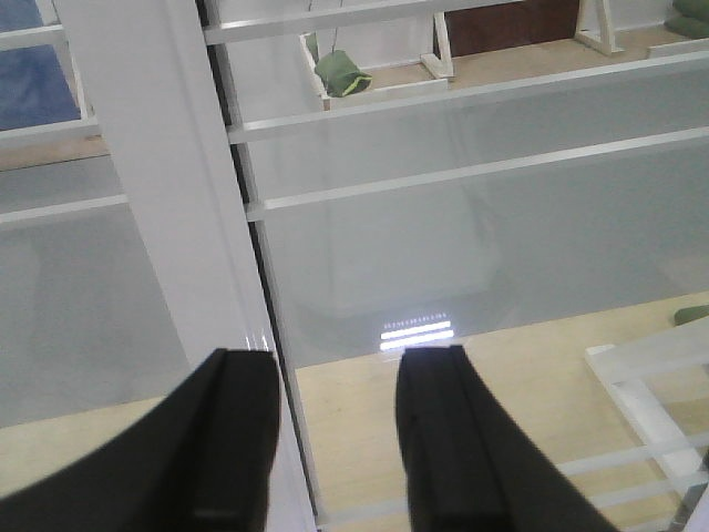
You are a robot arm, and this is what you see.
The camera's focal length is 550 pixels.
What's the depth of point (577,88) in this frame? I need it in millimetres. 403
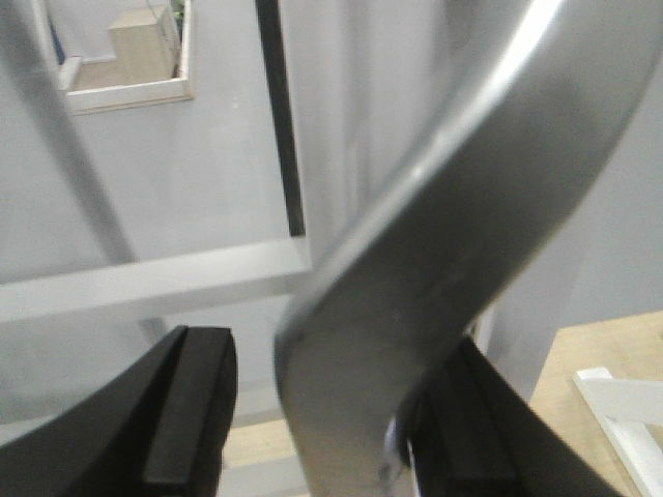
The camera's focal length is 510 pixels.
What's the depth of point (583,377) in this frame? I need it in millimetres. 1119
